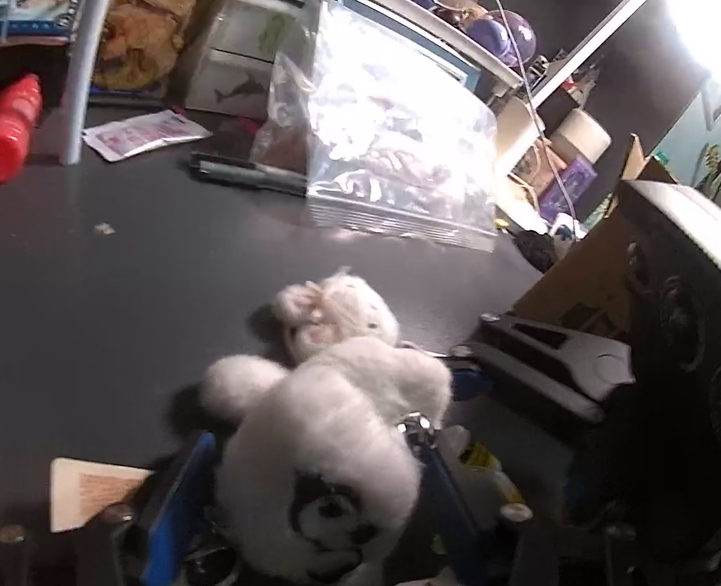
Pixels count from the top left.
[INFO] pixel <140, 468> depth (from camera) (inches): 4.0
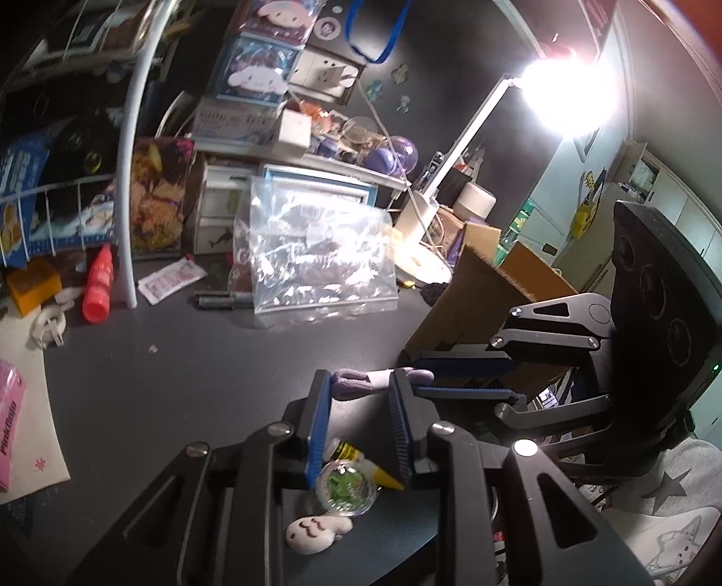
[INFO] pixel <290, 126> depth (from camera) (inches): 10.7
